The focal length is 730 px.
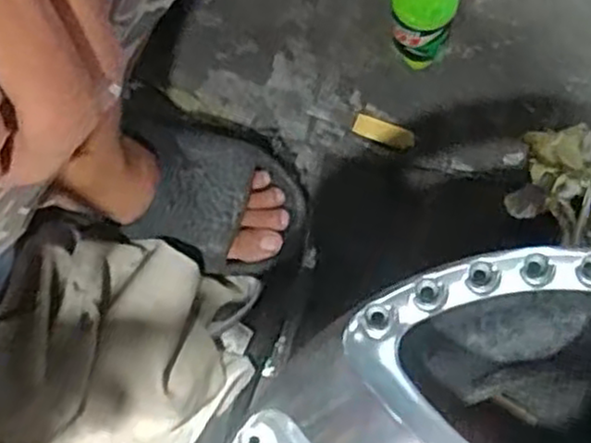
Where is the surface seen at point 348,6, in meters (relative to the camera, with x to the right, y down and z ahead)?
(0.051, -0.212, 0.699)

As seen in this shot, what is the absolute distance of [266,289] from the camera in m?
0.64

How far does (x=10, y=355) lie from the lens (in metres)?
0.59

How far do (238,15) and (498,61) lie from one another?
26.4 centimetres

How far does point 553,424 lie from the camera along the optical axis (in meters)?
0.61

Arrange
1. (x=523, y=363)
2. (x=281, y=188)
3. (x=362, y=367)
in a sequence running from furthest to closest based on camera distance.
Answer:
(x=281, y=188) > (x=523, y=363) > (x=362, y=367)

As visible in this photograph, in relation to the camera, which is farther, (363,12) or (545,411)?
(363,12)

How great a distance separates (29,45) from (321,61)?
53.4 cm

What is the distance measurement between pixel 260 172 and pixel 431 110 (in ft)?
0.56

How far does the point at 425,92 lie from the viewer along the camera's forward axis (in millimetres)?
675

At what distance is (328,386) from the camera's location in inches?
16.52

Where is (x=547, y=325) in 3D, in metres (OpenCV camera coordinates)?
(0.165, 0.068, 0.471)

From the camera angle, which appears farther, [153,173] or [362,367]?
[153,173]

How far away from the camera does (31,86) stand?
0.19m

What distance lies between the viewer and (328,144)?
681 mm

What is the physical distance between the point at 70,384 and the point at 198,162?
0.641ft

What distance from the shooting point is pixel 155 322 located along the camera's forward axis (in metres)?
0.60

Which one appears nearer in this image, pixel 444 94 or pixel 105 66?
pixel 105 66

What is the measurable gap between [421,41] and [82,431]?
417 mm

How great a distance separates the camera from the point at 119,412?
616mm

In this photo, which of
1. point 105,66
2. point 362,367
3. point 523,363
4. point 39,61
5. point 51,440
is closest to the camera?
point 39,61

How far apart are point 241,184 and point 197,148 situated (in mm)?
51

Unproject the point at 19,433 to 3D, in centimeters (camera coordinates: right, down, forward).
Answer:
(-19.5, 14.9, 57.3)
